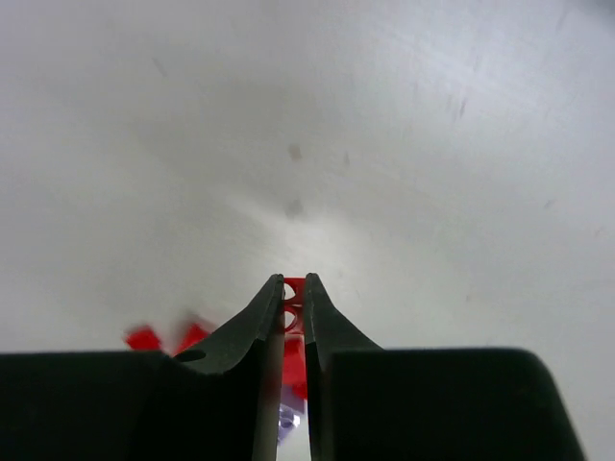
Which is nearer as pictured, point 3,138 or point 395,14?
point 395,14

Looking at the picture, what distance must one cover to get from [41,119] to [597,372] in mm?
351

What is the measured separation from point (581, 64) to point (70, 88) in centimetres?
24.5

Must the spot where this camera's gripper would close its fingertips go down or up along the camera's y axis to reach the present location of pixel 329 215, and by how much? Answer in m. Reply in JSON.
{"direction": "up", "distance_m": 0.029}

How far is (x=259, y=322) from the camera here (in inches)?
3.74

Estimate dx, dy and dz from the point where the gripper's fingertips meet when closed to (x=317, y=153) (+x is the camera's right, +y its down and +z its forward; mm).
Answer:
(9, -60, 43)

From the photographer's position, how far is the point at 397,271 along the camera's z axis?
0.215 meters

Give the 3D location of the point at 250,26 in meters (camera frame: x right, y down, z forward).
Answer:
(-0.027, -0.095, 0.173)

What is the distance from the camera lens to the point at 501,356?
0.035m

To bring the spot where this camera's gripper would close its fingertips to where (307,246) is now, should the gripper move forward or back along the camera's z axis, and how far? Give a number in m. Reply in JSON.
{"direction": "forward", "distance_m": 0.061}

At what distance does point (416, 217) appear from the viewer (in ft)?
0.668

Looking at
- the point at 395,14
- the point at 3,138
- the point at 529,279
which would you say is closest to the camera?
the point at 395,14

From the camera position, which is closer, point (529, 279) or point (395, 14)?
point (395, 14)

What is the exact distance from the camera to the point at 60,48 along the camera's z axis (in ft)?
0.579

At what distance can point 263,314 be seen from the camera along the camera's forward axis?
0.100 m

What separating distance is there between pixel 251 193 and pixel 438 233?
103 mm

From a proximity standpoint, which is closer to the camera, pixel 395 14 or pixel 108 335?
pixel 395 14

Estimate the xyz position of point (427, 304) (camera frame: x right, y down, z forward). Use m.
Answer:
(0.069, 0.042, 0.222)

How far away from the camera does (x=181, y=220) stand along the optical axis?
0.675ft

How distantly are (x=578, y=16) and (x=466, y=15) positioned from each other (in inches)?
1.99

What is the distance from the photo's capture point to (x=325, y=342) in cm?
8.1

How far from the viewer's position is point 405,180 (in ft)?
0.646

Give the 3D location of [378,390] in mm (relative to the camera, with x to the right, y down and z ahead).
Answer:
(6, 13, 32)

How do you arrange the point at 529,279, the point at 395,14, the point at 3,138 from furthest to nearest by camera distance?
the point at 529,279 > the point at 3,138 > the point at 395,14

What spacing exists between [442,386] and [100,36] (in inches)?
8.15

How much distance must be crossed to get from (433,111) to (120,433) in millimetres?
188

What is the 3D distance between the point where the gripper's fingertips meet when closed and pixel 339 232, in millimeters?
65
